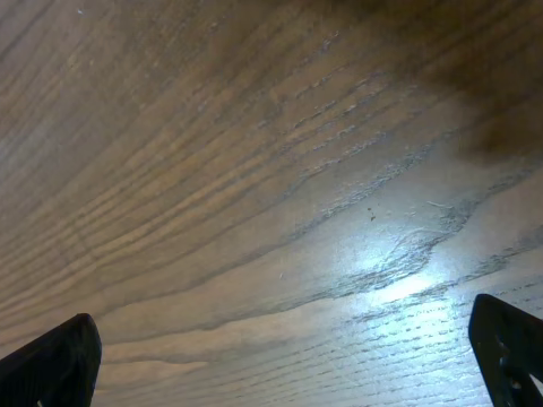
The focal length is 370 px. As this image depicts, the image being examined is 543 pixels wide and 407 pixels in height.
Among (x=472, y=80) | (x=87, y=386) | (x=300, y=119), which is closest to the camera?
(x=87, y=386)

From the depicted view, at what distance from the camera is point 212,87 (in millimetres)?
150

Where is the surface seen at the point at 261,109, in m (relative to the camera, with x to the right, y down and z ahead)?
(-0.004, -0.038, 0.146)

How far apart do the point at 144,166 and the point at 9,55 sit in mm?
89

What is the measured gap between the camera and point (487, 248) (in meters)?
0.134

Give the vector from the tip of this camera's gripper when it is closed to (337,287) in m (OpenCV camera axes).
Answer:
(0.029, 0.003, 0.068)

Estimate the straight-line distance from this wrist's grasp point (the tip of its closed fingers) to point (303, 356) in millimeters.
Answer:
100

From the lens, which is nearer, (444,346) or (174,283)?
(444,346)

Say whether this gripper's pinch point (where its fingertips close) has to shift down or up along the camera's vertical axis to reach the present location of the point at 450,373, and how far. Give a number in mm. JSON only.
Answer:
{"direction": "down", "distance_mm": 39}

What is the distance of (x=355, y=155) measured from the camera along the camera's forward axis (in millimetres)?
139

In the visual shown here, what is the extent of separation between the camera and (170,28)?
147 mm

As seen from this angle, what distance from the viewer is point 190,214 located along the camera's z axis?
0.581ft

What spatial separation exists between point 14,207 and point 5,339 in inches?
5.13

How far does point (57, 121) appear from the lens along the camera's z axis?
186mm

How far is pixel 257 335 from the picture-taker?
7.45 inches

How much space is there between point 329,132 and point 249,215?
5.2cm

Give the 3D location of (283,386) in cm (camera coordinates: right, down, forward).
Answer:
(0.6, 9.8, 19.6)

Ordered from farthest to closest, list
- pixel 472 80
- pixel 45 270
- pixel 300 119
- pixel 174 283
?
pixel 45 270 → pixel 174 283 → pixel 300 119 → pixel 472 80

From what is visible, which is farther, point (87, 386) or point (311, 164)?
point (311, 164)

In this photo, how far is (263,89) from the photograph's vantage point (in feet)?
0.469

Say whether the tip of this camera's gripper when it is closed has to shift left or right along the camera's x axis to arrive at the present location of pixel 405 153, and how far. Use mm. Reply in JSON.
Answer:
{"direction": "right", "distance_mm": 48}

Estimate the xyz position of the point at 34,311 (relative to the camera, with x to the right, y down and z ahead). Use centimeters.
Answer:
(-16.6, 7.5, 25.5)

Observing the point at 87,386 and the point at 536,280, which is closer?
the point at 87,386

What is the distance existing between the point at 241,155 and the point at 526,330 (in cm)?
11.5

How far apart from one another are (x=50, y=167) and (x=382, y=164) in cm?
17.4

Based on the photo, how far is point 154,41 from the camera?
15.2 centimetres

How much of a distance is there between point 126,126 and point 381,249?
0.419 feet
